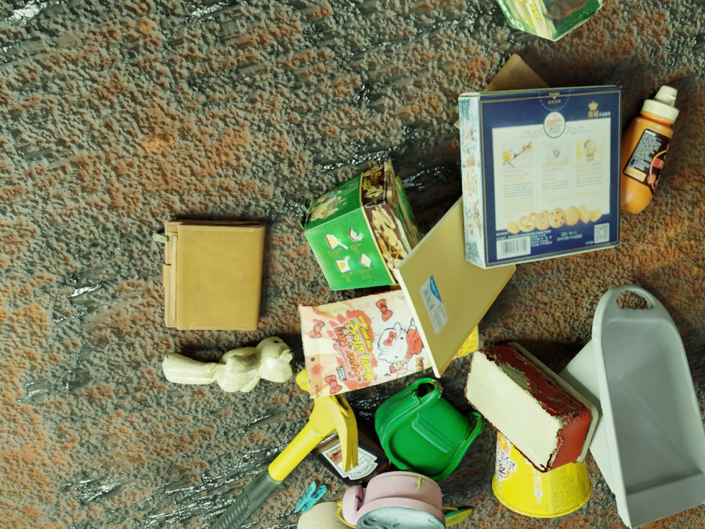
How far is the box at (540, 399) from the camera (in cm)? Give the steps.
Opposite edges: (474, 352), (583, 460)
Real size ≈ 19.1 cm
Size in pixels = √((583 - 474)² + (460 - 352)²) = 153 px
Focal length ≈ 670 px
Distance = focal length × real size / size in pixels = 670 × 19.1 / 153 = 83.6 cm
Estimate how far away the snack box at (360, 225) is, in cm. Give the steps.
Opposite edges: (341, 184), (392, 285)
Real size ≈ 12.4 cm
Size in pixels = √((392 - 341)² + (285 - 184)²) = 113 px
Distance = focal length × real size / size in pixels = 670 × 12.4 / 113 = 73.5 cm
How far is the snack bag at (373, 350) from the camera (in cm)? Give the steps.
Opposite edges: (305, 362), (427, 342)
Real size ≈ 14.8 cm
Size in pixels = √((427 - 305)² + (362 - 342)²) = 124 px
Distance = focal length × real size / size in pixels = 670 × 14.8 / 124 = 80.0 cm
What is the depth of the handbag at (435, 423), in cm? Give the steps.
Opposite edges: (386, 399), (462, 459)
Real size ≈ 12.9 cm
Size in pixels = √((462 - 386)² + (459 - 399)²) = 97 px
Distance = focal length × real size / size in pixels = 670 × 12.9 / 97 = 89.1 cm
